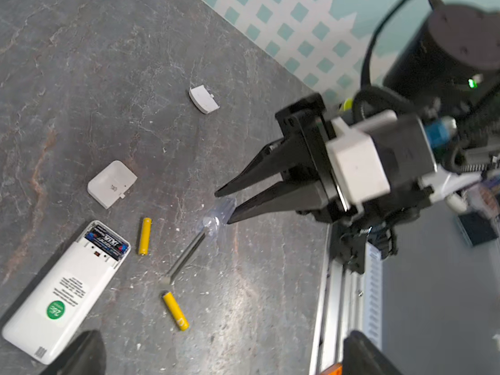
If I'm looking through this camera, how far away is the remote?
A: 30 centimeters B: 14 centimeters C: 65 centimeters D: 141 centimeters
A
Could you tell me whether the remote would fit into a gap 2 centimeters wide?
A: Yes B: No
B
